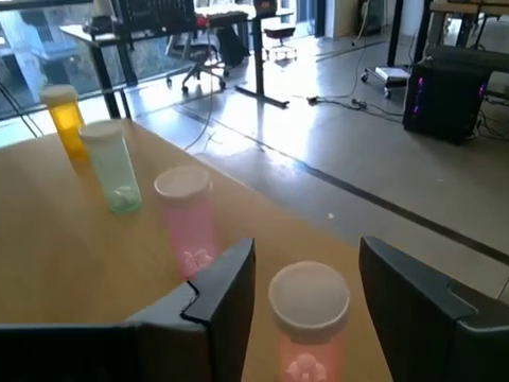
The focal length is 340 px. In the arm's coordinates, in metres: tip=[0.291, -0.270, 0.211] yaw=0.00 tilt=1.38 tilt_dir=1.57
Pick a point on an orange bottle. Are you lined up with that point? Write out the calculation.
Orange bottle: pixel (66, 120)
Spot straight below the gripper: (313, 275)
Gap right in the picture ≈ -0.197 m
Gap up in the picture ≈ 0.201 m
Picture right, in the arm's axes = (cos(yaw), sin(yaw)) = (cos(0.00), sin(0.00)) = (1.000, 0.000)
Picture up, in the arm's axes = (-sin(yaw), cos(yaw)) = (0.000, 1.000)
Move = gap right × picture right + gap up × picture up = -0.197 × (1.000, 0.000) + 0.201 × (0.000, 1.000) = (-0.197, 0.201) m
New position = tip + move = (0.291, -0.270) + (-0.197, 0.201) = (0.094, -0.069) m
Distance to move = √((-0.197)² + 0.201²) = 0.281 m
Lined up (within 0.02 m)? 0.281 ≥ 0.02, so no
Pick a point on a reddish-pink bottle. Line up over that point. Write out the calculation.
Reddish-pink bottle: pixel (308, 317)
Spot straight below the gripper: (313, 275)
Gap right in the picture ≈ -0.002 m
Gap up in the picture ≈ -0.016 m
Picture right, in the arm's axes = (cos(yaw), sin(yaw)) = (cos(0.00), sin(0.00)) = (1.000, 0.000)
Picture up, in the arm's axes = (-sin(yaw), cos(yaw)) = (0.000, 1.000)
Move = gap right × picture right + gap up × picture up = -0.002 × (1.000, 0.000) + (-0.016) × (0.000, 1.000) = (-0.002, -0.016) m
New position = tip + move = (0.291, -0.270) + (-0.002, -0.016) = (0.289, -0.286) m
Distance to move = √((-0.002)² + (-0.016)²) = 0.016 m
Lined up to begin with (within 0.02 m)? 0.016 < 0.02, so yes
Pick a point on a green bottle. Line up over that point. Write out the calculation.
Green bottle: pixel (112, 165)
Spot straight below the gripper: (313, 275)
Gap right in the picture ≈ -0.123 m
Gap up in the picture ≈ 0.120 m
Picture right, in the arm's axes = (cos(yaw), sin(yaw)) = (cos(0.00), sin(0.00)) = (1.000, 0.000)
Picture up, in the arm's axes = (-sin(yaw), cos(yaw)) = (0.000, 1.000)
Move = gap right × picture right + gap up × picture up = -0.123 × (1.000, 0.000) + 0.120 × (0.000, 1.000) = (-0.123, 0.120) m
New position = tip + move = (0.291, -0.270) + (-0.123, 0.120) = (0.168, -0.150) m
Distance to move = √((-0.123)² + 0.120²) = 0.172 m
Lined up to begin with (within 0.02 m)? 0.172 ≥ 0.02, so no
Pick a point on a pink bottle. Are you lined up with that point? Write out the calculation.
Pink bottle: pixel (187, 216)
Spot straight below the gripper: (313, 275)
Gap right in the picture ≈ -0.056 m
Gap up in the picture ≈ 0.051 m
Picture right, in the arm's axes = (cos(yaw), sin(yaw)) = (cos(0.00), sin(0.00)) = (1.000, 0.000)
Picture up, in the arm's axes = (-sin(yaw), cos(yaw)) = (0.000, 1.000)
Move = gap right × picture right + gap up × picture up = -0.056 × (1.000, 0.000) + 0.051 × (0.000, 1.000) = (-0.056, 0.051) m
New position = tip + move = (0.291, -0.270) + (-0.056, 0.051) = (0.235, -0.219) m
Distance to move = √((-0.056)² + 0.051²) = 0.076 m
Lined up (within 0.02 m)? 0.076 ≥ 0.02, so no
